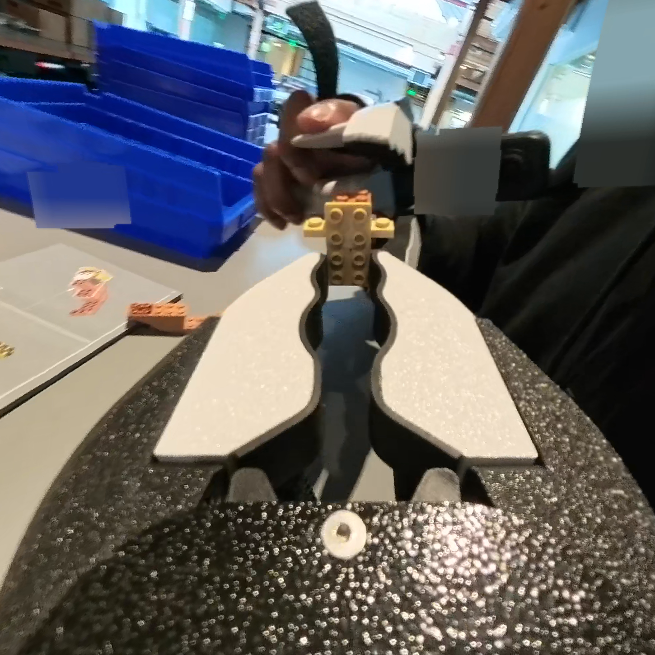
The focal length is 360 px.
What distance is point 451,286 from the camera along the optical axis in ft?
1.336

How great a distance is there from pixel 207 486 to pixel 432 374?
0.047 metres

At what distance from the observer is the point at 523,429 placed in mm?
68

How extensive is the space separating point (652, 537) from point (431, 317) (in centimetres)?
5.5

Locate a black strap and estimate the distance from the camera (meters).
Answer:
(319, 54), 0.197 meters

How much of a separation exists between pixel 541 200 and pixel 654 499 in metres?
0.263

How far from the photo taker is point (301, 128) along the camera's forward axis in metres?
0.184

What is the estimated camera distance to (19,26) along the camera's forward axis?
177.9 centimetres

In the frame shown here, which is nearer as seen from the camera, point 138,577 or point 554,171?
point 138,577

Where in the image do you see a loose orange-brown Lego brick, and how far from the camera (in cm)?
(160,311), 29.4 cm

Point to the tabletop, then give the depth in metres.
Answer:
[9,509], 0.186 metres

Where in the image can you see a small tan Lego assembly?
[350,242]

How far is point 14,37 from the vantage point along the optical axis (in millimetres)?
1580

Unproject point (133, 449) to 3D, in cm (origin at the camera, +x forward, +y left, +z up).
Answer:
(6.8, 3.3, -2.0)

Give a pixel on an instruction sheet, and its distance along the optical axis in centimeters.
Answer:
(33, 322), 26.9 centimeters

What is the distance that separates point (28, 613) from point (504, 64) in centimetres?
189.9

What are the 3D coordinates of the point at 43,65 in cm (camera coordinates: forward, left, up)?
(189.1, 151.0, 142.6)

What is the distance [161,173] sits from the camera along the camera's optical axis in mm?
355

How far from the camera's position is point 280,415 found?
0.237 ft

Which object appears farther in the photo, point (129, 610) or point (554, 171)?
point (554, 171)

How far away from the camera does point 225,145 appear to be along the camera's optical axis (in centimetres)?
52.2
